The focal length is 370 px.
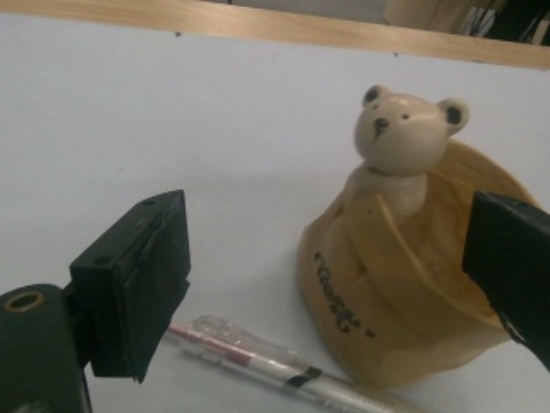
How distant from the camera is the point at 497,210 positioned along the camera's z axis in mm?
86

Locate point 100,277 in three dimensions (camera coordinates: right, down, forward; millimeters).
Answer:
(-30, 12, 65)

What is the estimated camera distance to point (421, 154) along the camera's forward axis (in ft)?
0.382

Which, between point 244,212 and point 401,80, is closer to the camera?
point 244,212

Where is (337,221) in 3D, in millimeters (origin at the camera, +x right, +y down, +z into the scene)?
(24, 6, 142)

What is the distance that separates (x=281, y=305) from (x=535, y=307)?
0.363ft

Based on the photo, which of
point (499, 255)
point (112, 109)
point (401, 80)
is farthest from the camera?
point (401, 80)

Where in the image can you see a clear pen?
(268,362)

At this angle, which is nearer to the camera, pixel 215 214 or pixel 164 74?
pixel 215 214

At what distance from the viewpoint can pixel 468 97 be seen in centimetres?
34.0

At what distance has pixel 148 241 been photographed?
77 mm

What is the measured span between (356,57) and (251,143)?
0.546 feet

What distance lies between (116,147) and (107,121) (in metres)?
0.022

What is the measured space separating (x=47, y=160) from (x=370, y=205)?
16.4 centimetres

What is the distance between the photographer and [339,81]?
30.3 centimetres

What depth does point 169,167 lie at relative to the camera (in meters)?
0.207

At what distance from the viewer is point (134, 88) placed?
24.2 cm

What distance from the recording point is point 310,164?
0.234 metres
